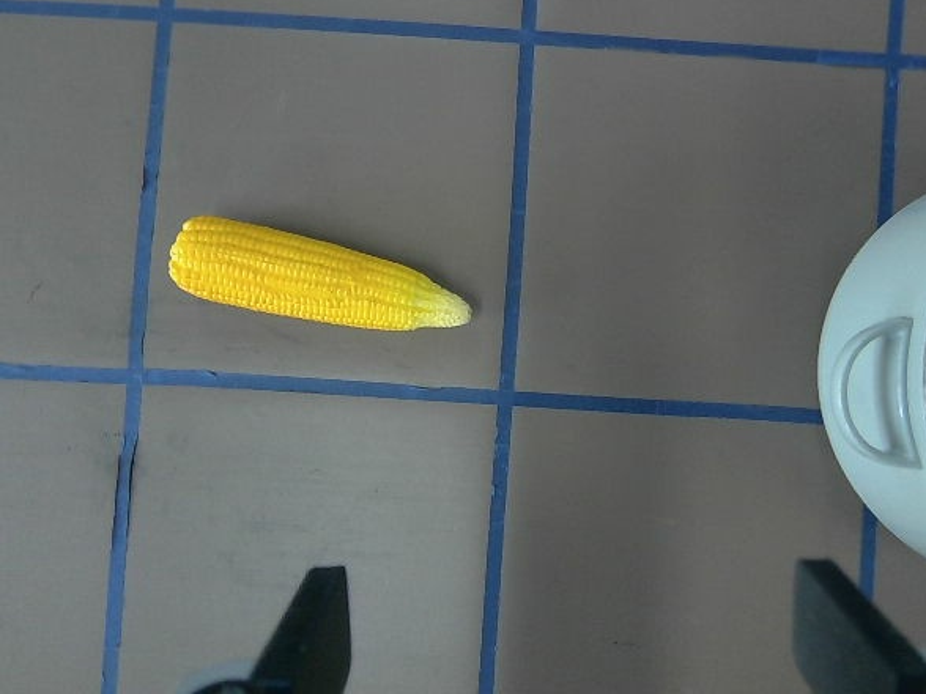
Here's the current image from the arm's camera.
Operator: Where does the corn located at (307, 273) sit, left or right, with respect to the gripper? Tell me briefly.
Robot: Left, that's it.
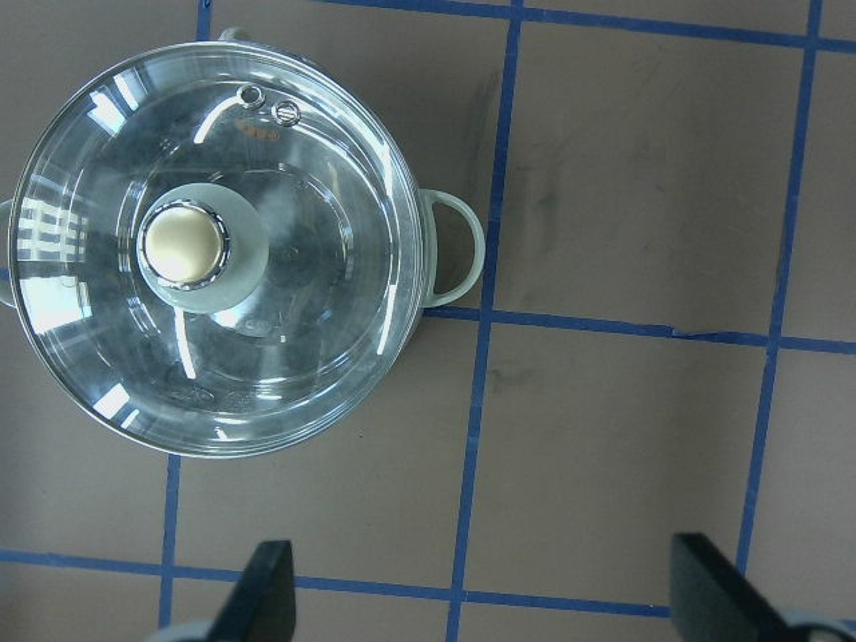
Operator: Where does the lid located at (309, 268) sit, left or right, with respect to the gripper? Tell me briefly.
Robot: Left, that's it.
